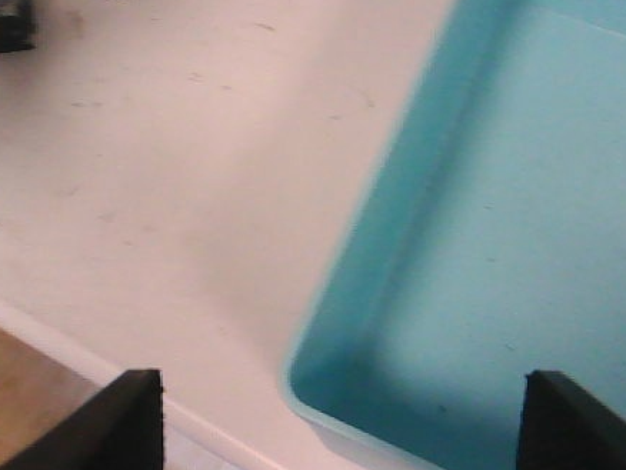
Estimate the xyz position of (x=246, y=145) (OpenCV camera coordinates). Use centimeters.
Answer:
(-3.8, -5.2, 40.8)

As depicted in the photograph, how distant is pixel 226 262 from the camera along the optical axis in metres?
0.375

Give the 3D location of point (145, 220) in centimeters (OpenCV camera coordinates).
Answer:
(-9.1, -0.8, 38.8)

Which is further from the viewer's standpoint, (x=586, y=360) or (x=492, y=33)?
(x=492, y=33)

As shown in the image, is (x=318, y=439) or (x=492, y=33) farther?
(x=492, y=33)

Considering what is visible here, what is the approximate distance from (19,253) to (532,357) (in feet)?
0.884

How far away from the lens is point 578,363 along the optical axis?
1.094ft

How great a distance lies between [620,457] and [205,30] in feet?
1.338

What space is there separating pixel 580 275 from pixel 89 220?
0.857 ft

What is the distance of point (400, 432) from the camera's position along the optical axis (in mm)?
324

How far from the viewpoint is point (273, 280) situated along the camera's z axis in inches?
14.54

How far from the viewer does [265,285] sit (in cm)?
36.8

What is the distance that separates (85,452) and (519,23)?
1.347 feet

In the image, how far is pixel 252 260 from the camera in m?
0.375

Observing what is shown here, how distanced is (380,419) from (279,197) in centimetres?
13.5

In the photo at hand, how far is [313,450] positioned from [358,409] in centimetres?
2.8

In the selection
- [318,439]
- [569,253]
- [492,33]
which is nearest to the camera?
[318,439]

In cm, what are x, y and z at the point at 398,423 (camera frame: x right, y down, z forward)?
(4.0, 8.8, 32.5)

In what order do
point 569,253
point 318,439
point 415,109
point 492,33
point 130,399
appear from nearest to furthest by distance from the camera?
point 130,399 < point 415,109 < point 318,439 < point 569,253 < point 492,33

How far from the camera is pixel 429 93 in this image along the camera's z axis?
1.042 ft

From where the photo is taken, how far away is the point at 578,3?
16.69 inches

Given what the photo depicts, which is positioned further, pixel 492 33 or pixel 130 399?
pixel 492 33

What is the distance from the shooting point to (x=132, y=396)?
10.1 centimetres
